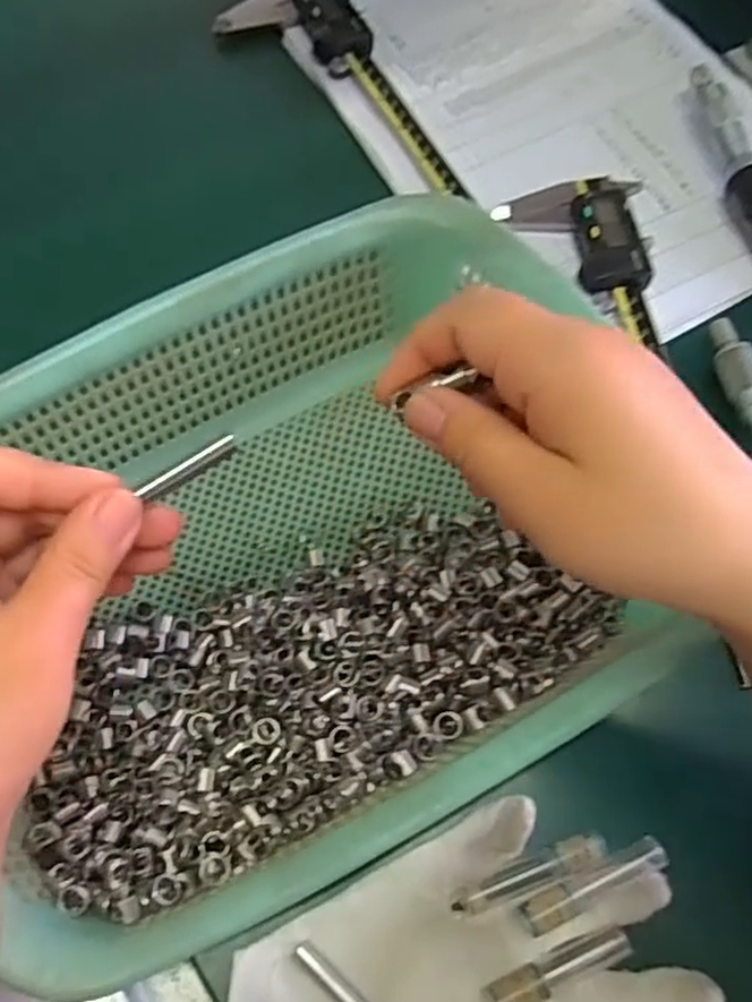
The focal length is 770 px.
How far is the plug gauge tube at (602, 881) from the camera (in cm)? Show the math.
Opposite edges: (524, 924), (663, 849)
Physical size ~ 6.1 cm
Size in pixels = sqrt((663 - 524)**2 + (924 - 849)**2) = 158 px
Depth = focal length * physical size / size in pixels = 770 * 6.1 / 158 = 29.7 cm
